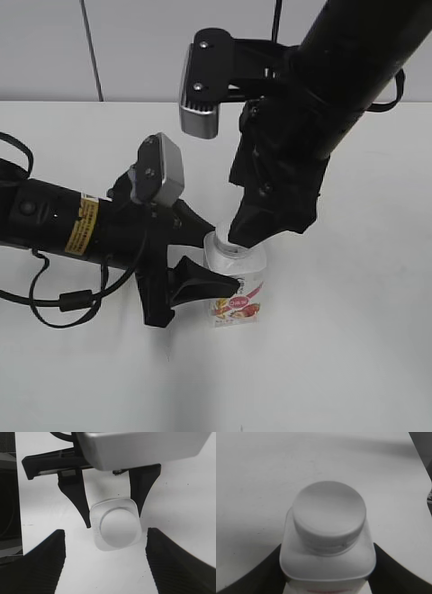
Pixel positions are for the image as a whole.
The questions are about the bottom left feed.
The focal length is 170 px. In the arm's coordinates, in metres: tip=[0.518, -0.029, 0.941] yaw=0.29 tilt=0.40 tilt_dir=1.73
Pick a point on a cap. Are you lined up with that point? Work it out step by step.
Cap: pixel (119, 526)
Going straight down, the gripper lands at: (103, 530)
Gap right in the image ≈ 0.017 m
Gap up in the image ≈ 0.003 m
Image right, in the arm's axes = (cos(yaw), sin(yaw)) = (cos(0.29), sin(0.29)) = (0.958, 0.286)
Image up, in the arm's axes = (-sin(yaw), cos(yaw)) = (-0.286, 0.958)
Move = gap right × image right + gap up × image up = 0.017 × (0.958, 0.286) + 0.003 × (-0.286, 0.958) = (0.015, 0.008) m
New position = tip + move = (0.518, -0.029) + (0.015, 0.008) = (0.533, -0.021) m
Distance to move = √(0.015² + 0.008²) = 0.017 m
Lined up (within 0.02 m)? 0.017 < 0.02, so yes
